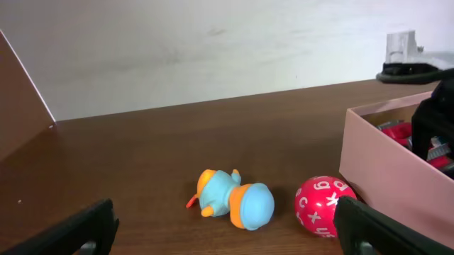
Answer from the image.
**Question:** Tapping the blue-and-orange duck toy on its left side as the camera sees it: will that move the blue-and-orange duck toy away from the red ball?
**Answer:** no

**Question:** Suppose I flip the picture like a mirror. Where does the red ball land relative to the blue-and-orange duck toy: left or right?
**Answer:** left

